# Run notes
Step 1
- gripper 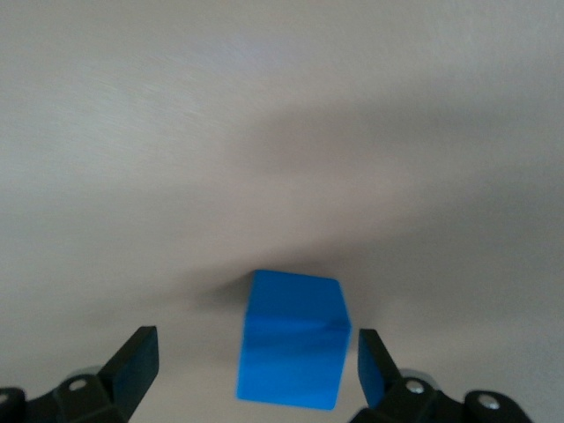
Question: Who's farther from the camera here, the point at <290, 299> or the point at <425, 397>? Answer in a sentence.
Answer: Comparing how far the point at <290, 299> and the point at <425, 397> are from the camera, the farther is the point at <290, 299>.

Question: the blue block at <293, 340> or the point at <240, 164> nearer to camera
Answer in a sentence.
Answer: Looking at the blue block at <293, 340> and the point at <240, 164>, what sits nearer the lens is the blue block at <293, 340>.

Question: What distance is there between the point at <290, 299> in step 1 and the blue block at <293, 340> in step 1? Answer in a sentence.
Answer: In the real scene, the point at <290, 299> in step 1 and the blue block at <293, 340> in step 1 are separated by 2.3 cm, point to point.

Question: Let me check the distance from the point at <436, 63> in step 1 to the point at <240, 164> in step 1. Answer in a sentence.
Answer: The real-world distance between the point at <436, 63> in step 1 and the point at <240, 164> in step 1 is approximately 11.1 cm.

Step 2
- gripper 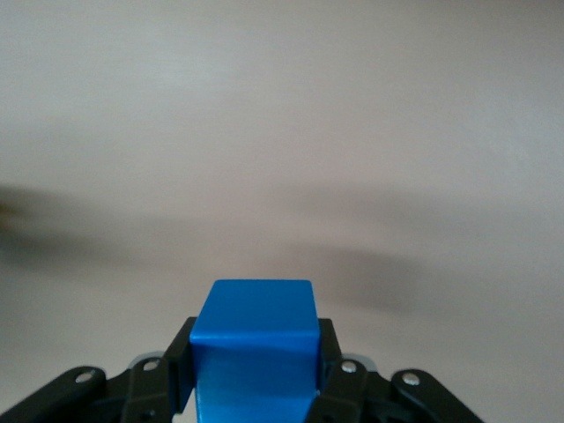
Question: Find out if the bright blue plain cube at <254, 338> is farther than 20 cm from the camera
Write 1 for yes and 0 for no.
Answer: 0

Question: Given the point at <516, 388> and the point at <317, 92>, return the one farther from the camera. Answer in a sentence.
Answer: Out of the point at <516, 388> and the point at <317, 92>, the one further from the camera is the point at <516, 388>.

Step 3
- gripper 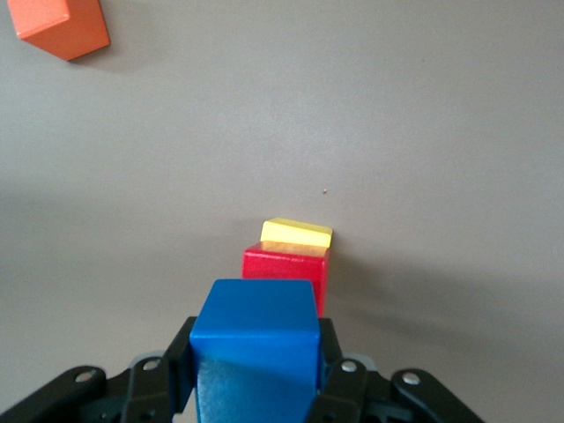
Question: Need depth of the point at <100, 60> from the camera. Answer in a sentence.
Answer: The point at <100, 60> has a depth from the camera of 30.9 cm.

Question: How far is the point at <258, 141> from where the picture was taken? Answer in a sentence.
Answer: The scene depth at the point at <258, 141> is 28.9 cm.

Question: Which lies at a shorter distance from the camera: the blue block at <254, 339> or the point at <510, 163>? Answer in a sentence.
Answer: Looking at the blue block at <254, 339> and the point at <510, 163>, what sits nearer the lens is the blue block at <254, 339>.

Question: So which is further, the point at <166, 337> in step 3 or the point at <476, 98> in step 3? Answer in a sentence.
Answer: Checking the point at <166, 337> in step 3 against the point at <476, 98> in step 3, the farther from the camera turns out to be the point at <166, 337> in step 3.

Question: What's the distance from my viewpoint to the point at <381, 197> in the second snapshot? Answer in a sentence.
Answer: Relative to the camera, the point at <381, 197> in the second snapshot sits at a depth of 34.1 cm.

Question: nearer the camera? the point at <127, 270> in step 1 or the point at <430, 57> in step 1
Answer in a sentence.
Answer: Of the point at <127, 270> in step 1 and the point at <430, 57> in step 1, the lower depth value goes to the point at <430, 57> in step 1.

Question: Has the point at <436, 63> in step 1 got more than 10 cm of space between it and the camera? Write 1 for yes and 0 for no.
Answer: 1

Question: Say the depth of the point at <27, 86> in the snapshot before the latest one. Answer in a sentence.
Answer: The z-distance from the camera to the point at <27, 86> in the snapshot before the latest one is 32.9 cm.

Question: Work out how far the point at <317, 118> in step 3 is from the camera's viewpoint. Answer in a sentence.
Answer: The point at <317, 118> in step 3 is at a depth of 28.0 cm.

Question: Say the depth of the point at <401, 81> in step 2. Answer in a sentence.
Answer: Seen from the camera, the point at <401, 81> in step 2 lies at a depth of 31.4 cm.

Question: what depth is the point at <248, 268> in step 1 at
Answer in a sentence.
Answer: Looking through the camera, the point at <248, 268> in step 1 is about 19.9 cm away.

